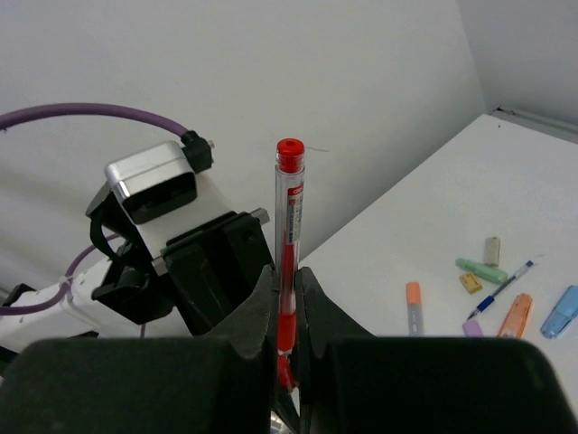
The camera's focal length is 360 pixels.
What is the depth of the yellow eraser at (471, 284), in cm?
58.3
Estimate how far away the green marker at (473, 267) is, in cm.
58.4
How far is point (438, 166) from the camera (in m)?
0.799
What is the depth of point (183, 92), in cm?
66.8
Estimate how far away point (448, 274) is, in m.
0.626
